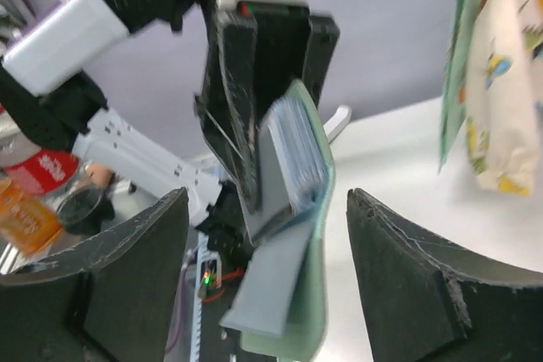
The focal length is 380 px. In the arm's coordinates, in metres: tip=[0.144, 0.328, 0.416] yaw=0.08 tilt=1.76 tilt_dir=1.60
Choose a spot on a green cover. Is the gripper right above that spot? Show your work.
Green cover: pixel (304, 314)
Where the gripper would land: (303, 284)
Gap right in the picture ≈ -0.003 m
Gap up in the picture ≈ -0.009 m
Picture right, in the arm's axes = (cos(yaw), sin(yaw)) = (cos(0.08), sin(0.08)) = (0.997, 0.080)
Picture up, in the arm's axes = (-sin(yaw), cos(yaw)) = (-0.080, 0.997)
Move = gap right * picture right + gap up * picture up = -0.003 * (0.997, 0.080) + (-0.009) * (-0.080, 0.997) = (-0.002, -0.009) m
Goal = tip + move = (0.144, 0.328) + (-0.002, -0.009) = (0.142, 0.319) m
Distance to move = sqrt((-0.002)^2 + (-0.009)^2) = 0.009 m
Lined up (within 0.02 m)? 0.009 < 0.02, so yes
